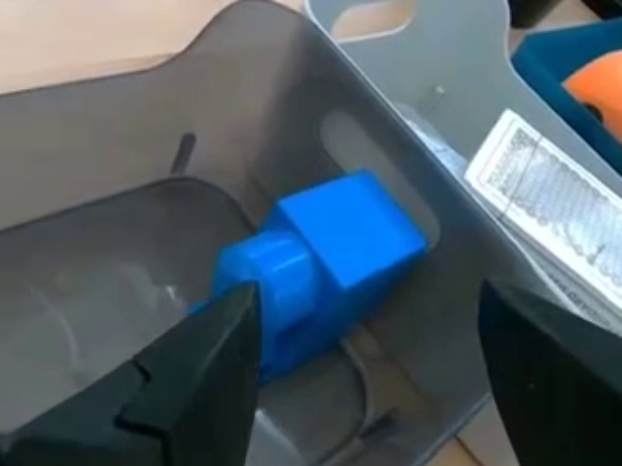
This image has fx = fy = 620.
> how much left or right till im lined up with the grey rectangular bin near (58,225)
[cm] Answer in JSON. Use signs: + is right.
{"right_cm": -10.0}
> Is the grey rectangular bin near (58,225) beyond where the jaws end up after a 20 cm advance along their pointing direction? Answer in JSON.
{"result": false}
